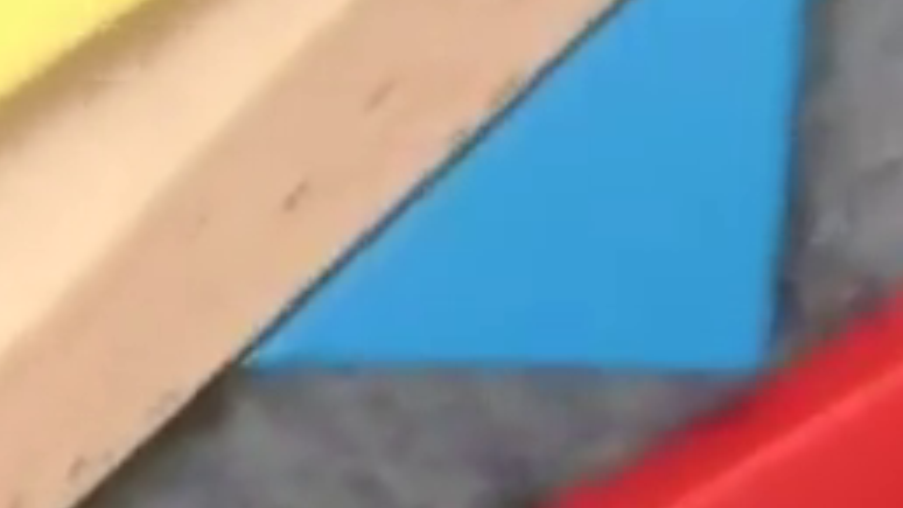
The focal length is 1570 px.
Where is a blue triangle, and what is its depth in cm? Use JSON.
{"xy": [603, 236], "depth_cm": 9.7}
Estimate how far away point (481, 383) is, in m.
0.109
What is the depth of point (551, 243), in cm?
9.7
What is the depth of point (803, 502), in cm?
10.3
